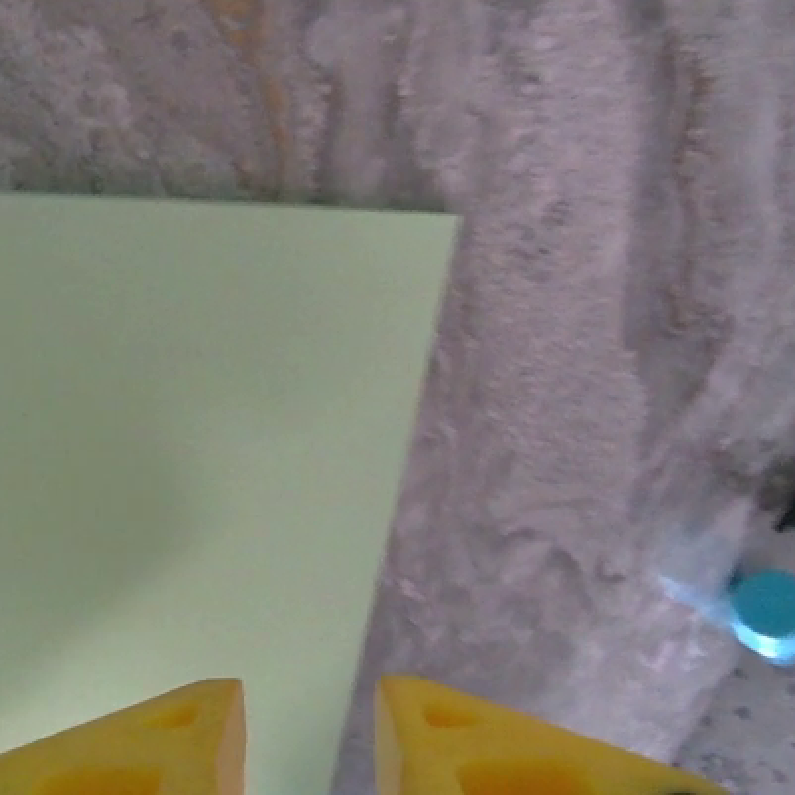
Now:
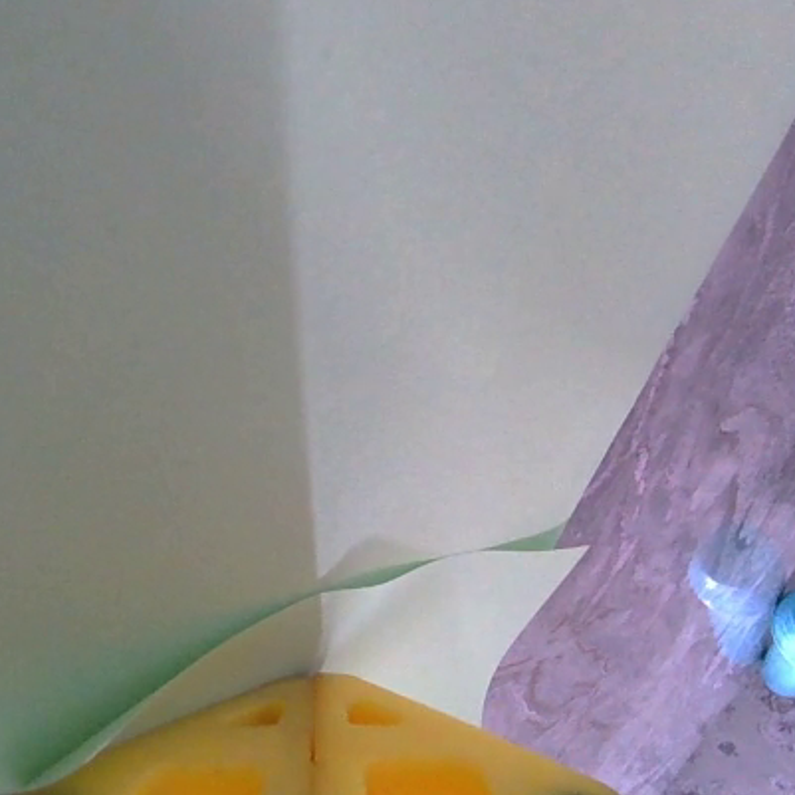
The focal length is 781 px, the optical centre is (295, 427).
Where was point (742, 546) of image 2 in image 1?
[618, 578]
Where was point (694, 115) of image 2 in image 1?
[302, 437]
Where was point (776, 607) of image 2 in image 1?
[733, 594]
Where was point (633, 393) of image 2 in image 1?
[357, 562]
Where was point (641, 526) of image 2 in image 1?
[442, 615]
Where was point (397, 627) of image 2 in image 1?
hidden
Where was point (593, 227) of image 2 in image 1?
[240, 518]
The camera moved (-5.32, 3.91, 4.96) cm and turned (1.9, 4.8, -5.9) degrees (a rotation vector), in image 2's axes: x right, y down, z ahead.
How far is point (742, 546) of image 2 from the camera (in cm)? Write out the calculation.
Match in image 1: (618, 578)
Lens distortion: small
With the camera's turn undone = (618, 578) rotated by (-1.9, -4.8, 5.9) degrees = (528, 629)
Shift in x = 528 - 742 = -214 px
Pixels from centre = 528 - 295 = 233 px
Depth = (focal length * move right - pixels from centre * move ahead) / shift = (781 * (-5.32) - 233 * 4.96) / (-214) = (-4154.92 - 1155.68) / (-214) = -5310.6 / (-214) = 24.8 cm
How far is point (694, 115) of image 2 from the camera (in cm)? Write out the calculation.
Match in image 1: (302, 437)
Lens distortion: small
With the camera's turn undone = (302, 437) rotated by (-1.9, -4.8, 5.9) degrees = (234, 460)
Shift in x = 234 - 694 = -460 px
Pixels from centre = 234 - 295 = -61 px
Depth = (focal length * move right - pixels from centre * move ahead) / shift = (781 * (-5.32) - (-61) * 4.96) / (-460) = (-4154.92 - (-302.56)) / (-460) = -3852.36 / (-460) = 8.4 cm
